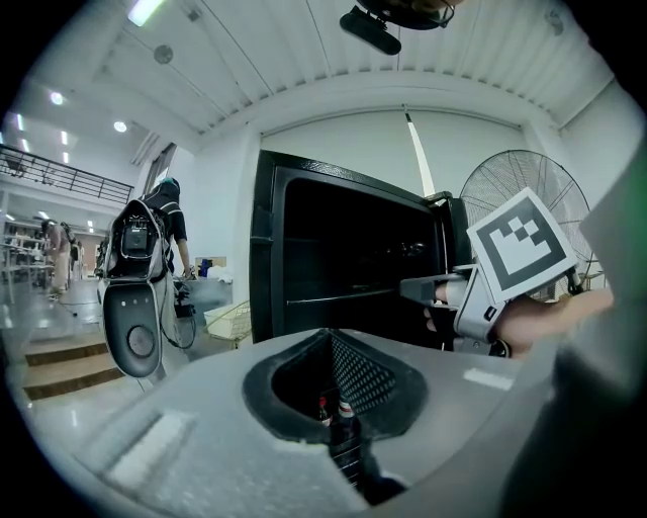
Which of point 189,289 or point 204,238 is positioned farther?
point 204,238

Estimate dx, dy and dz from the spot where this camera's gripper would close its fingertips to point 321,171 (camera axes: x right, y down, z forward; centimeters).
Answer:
(-1.3, -16.2, 7.1)

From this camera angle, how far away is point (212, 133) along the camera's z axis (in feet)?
5.10

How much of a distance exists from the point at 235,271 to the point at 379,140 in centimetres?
190.7

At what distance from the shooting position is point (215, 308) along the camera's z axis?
1.06m

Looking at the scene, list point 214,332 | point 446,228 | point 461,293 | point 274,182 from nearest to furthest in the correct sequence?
point 461,293 → point 274,182 → point 446,228 → point 214,332

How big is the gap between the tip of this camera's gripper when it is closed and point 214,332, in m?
1.05

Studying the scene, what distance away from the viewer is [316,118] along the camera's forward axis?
1424 mm

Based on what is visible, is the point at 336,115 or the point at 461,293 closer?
the point at 461,293

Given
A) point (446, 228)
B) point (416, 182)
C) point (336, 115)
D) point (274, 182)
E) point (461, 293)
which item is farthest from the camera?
point (336, 115)

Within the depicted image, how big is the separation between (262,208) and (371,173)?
1.39 metres

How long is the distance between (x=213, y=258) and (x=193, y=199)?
980 millimetres

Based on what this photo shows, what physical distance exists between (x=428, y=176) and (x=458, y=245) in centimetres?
127.9

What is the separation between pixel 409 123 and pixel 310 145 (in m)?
1.08

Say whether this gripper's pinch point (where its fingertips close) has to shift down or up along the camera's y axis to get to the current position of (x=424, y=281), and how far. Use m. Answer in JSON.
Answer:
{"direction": "up", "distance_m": 0.024}

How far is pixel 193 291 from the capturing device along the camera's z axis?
0.89 metres

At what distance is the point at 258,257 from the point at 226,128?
2544mm

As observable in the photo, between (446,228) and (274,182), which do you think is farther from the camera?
(446,228)

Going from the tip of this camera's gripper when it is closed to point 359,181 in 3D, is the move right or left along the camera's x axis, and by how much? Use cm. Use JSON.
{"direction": "right", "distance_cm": 4.1}

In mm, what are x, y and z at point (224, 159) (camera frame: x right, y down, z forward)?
(-1231, -1181, 1480)

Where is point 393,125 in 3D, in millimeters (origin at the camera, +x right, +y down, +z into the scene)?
(704, -1345, 1215)

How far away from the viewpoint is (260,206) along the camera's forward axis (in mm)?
148

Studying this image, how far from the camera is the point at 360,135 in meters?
1.30

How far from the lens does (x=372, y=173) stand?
125.3cm

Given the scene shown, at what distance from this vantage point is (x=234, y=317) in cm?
80.2

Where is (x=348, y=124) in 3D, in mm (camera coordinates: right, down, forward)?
(243, -1409, 1334)

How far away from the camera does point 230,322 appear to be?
0.78m
